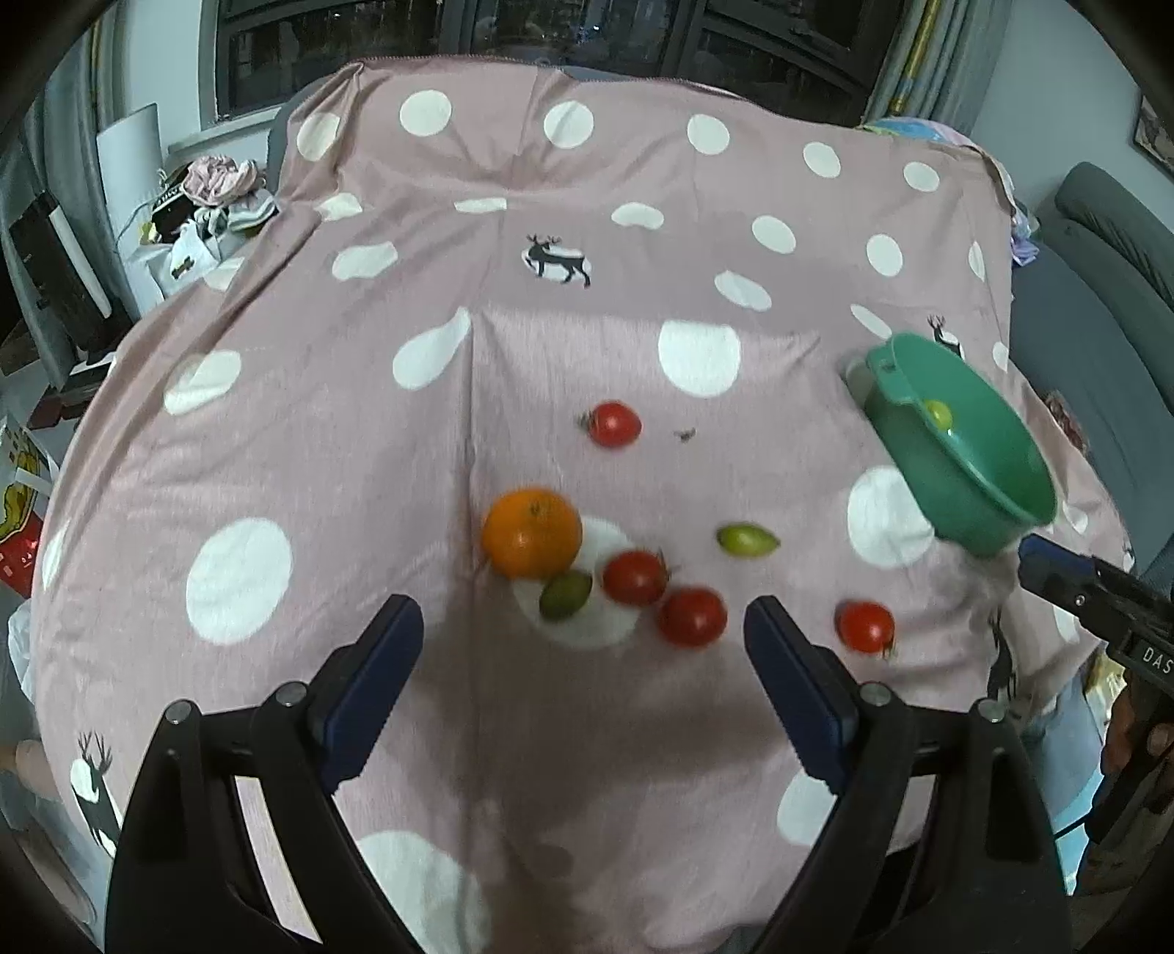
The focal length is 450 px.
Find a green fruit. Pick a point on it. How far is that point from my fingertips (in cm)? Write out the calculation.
Where the fingertips would meet: pixel (588, 598), depth ≈ 13.1 cm
Green fruit: pixel (569, 591), depth ≈ 19.2 cm
Forward = object depth - fingertip depth = 19.2 - 13.1 = 6.1 cm
Right of the fingertips ≈ -0.9 cm
Down from the fingertips ≈ 1.3 cm
Distance = √(forward² + right² + down²) = √(6.1² + (-0.9)² + 1.3²) = 6.3 cm
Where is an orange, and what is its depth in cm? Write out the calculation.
Position in the image: (532, 534)
Edges: (482, 533), (582, 533)
Span in the image = 582 - 482 = 100 px
Actual span ≈ 4.3 cm
Distance from the camera = focal length × actual span / span in the image = 450 × 4.3 / 100 = 19.4 cm
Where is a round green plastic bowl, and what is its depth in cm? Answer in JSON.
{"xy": [968, 508], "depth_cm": 21.5}
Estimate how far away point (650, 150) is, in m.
0.485
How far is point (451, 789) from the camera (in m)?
0.120
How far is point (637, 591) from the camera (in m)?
0.194
